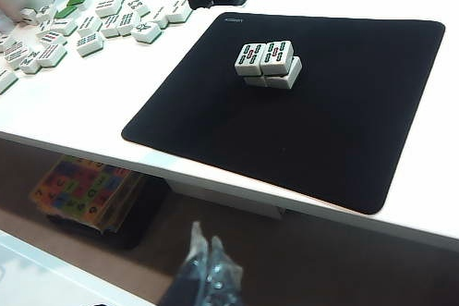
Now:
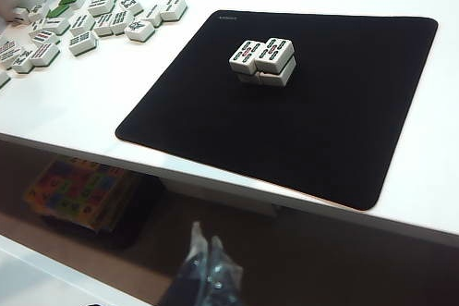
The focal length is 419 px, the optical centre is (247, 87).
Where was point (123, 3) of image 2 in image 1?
[130, 4]
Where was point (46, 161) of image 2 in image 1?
[52, 160]
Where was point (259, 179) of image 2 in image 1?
[265, 182]
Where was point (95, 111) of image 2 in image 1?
[102, 112]
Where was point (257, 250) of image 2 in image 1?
[261, 252]
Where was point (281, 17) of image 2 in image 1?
[287, 19]
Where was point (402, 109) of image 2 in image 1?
[408, 113]
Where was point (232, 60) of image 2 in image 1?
[237, 63]
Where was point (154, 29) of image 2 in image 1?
[161, 30]
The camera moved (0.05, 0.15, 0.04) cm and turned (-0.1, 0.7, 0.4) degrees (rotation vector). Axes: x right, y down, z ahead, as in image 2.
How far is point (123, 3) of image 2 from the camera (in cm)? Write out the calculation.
In image 1: (130, 4)
Lens distortion: small
Without the rotation = (130, 4) rotated by (0.1, -0.7, -0.4) degrees = (124, 4)
Shift in x = 124 − 123 = 1 px, too small to triangulate
Depth by eye ≈ 82.6 cm
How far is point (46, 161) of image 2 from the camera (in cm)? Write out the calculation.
In image 1: (52, 160)
Lens distortion: small
Without the rotation = (52, 160) rotated by (0.1, -0.7, -0.4) degrees = (46, 161)
Shift in x = 46 − 46 = 0 px, too small to triangulate
Depth by eye ≈ 181.3 cm
